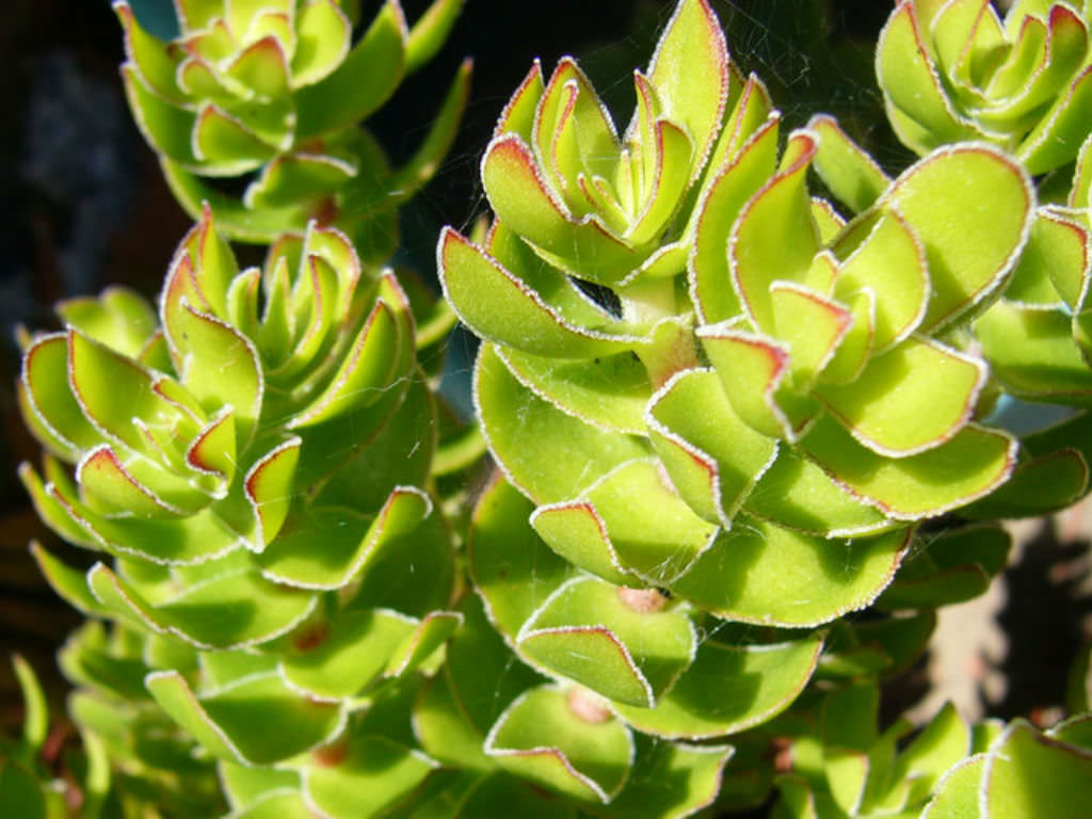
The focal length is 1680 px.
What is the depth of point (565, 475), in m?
0.205
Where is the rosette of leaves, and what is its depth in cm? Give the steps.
Location: (866, 321)
Endpoints: (856, 528), (872, 164)
Span in the image = sqrt((872 - 856)^2 + (528 - 164)^2) = 364 px
Physical span: about 3.7 cm
Distance = focal length * physical span / span in the image = 1680 * 3.7 / 364 = 17.1 cm
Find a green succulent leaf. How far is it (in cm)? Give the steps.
Location: (788, 575)
Endpoints: (673, 585), (898, 565)
Span in the image = sqrt((898 - 673)^2 + (585 - 565)^2) = 226 px
Physical span: about 2.6 cm
Distance = focal length * physical span / span in the image = 1680 * 2.6 / 226 = 19.3 cm
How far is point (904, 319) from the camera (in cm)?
16.8
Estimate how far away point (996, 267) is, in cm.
16.8
